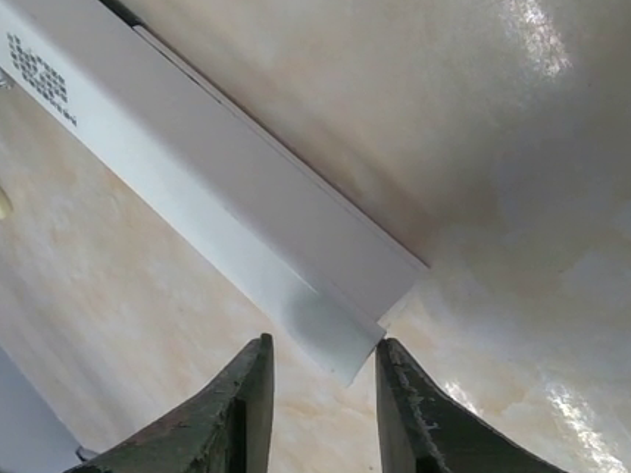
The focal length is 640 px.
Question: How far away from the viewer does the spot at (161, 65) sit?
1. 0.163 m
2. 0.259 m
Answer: 1

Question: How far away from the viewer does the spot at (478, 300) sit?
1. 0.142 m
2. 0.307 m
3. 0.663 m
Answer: 1

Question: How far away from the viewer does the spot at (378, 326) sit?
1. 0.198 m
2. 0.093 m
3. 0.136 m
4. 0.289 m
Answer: 3

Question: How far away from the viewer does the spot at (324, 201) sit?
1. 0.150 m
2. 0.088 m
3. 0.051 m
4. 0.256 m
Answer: 1

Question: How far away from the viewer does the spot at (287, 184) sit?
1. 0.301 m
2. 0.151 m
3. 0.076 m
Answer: 2

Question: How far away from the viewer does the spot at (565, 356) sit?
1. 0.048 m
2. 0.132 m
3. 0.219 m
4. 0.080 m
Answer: 2

